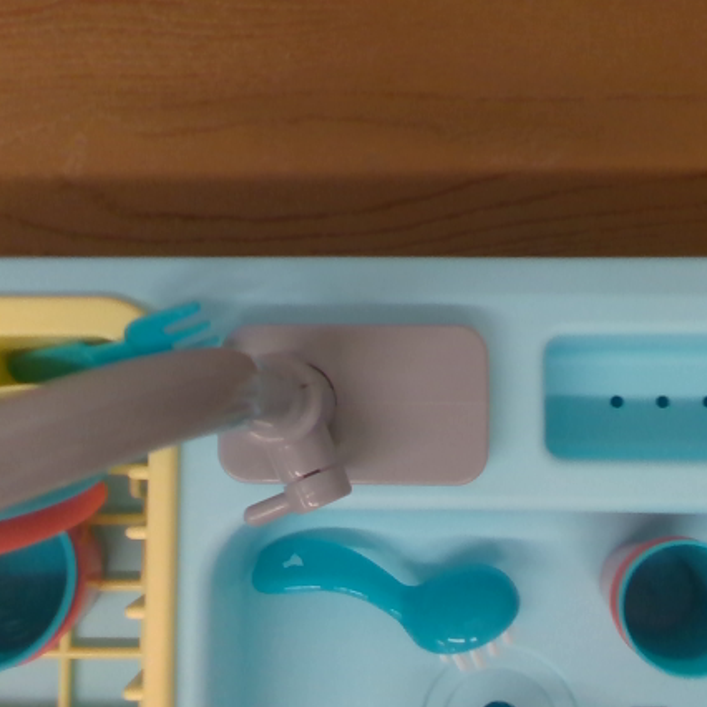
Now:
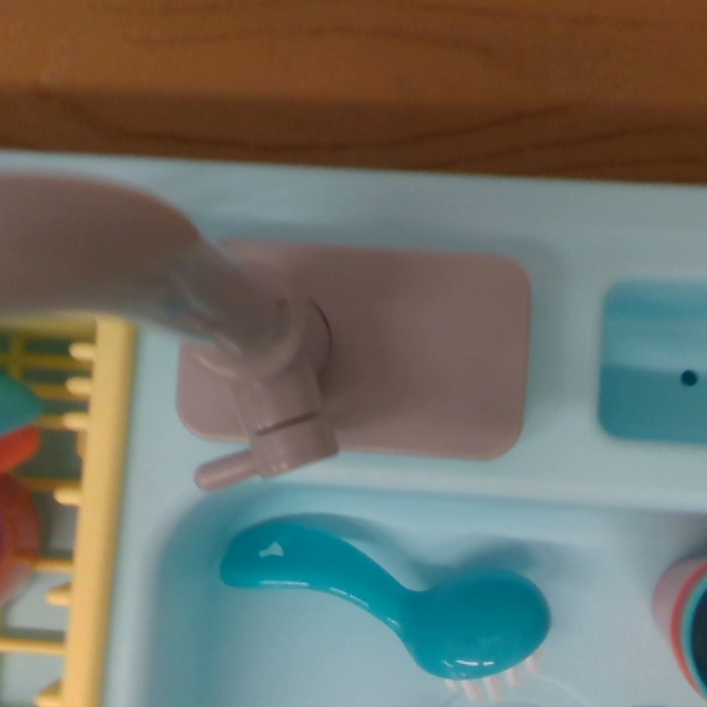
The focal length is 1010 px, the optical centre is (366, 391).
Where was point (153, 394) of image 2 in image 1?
[197, 448]
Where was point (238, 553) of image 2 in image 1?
[265, 564]
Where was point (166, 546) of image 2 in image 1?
[215, 566]
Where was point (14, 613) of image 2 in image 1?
[83, 626]
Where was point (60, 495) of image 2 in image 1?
[131, 532]
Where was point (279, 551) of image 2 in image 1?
[299, 562]
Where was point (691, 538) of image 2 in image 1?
[625, 529]
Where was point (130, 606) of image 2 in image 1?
[190, 615]
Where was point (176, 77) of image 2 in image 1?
[179, 164]
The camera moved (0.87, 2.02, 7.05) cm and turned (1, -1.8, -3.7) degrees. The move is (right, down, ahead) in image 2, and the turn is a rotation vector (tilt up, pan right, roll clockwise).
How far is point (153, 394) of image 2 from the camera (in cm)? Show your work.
Same point in image 1: (197, 448)
Lens distortion: small
Corrected for the turn = (197, 448) rotated by (-1, 1.8, 3.7) degrees = (225, 455)
Disparity in x = 225 - 153 = 72 px
Pixels from centre = 225 - 366 = -141 px
Depth = (focal length · move right - pixels from centre · move ahead) / disparity = (1010 · 0.87 - (-141) · 7.05) / 72 = (878.7 - (-994.05)) / 72 = 1872.75 / 72 = 26.0 cm
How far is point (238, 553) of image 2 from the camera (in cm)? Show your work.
Same point in image 1: (265, 564)
Lens distortion: small
Corrected for the turn = (265, 564) rotated by (-1, 1.8, 3.7) degrees = (285, 576)
Disparity in x = 285 - 238 = 47 px
Pixels from centre = 285 - 366 = -81 px
Depth = (focal length · move right - pixels from centre · move ahead) / disparity = (1010 · 0.87 - (-81) · 7.05) / 47 = (878.7 - (-571.05)) / 47 = 1449.75 / 47 = 30.8 cm
